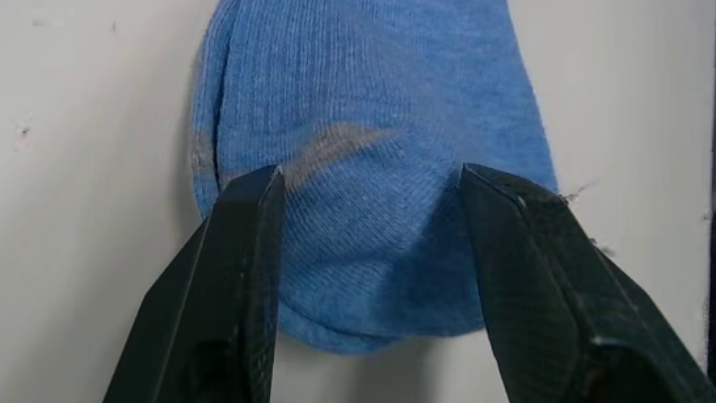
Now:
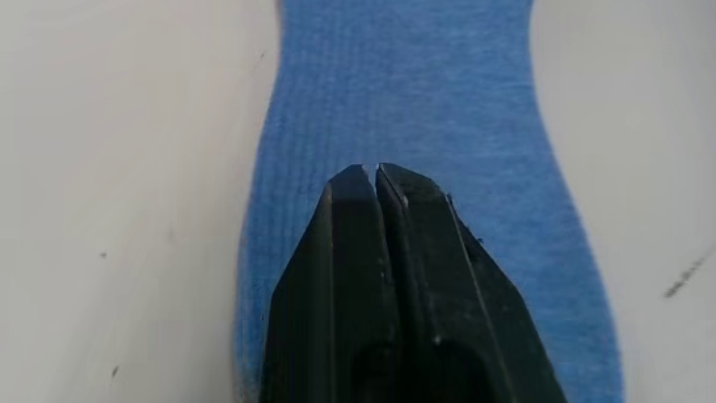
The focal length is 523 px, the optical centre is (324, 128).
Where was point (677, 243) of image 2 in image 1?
[582, 162]
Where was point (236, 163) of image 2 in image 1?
out of view
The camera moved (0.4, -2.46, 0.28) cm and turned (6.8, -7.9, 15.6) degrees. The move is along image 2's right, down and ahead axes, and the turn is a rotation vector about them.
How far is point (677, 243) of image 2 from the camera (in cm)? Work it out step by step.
Same point in image 1: (582, 162)
Lens distortion: small
Corrected for the turn = (582, 162) rotated by (-6.8, 7.9, -15.6) degrees = (689, 142)
Disparity in y = 142 - 243 = -101 px
Pixels from centre = 142 - 128 = 14 px
Depth = (focal length * move down - pixels from centre * move ahead) / disparity = (523 * (-2.46) - 14 * 0.28) / (-101) = (-1286.58 - 3.92) / (-101) = -1290.5 / (-101) = 12.8 cm
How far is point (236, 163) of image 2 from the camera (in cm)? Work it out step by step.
Same point in image 1: out of view, so can't triangulate
Estimated depth ≈ 14.1 cm
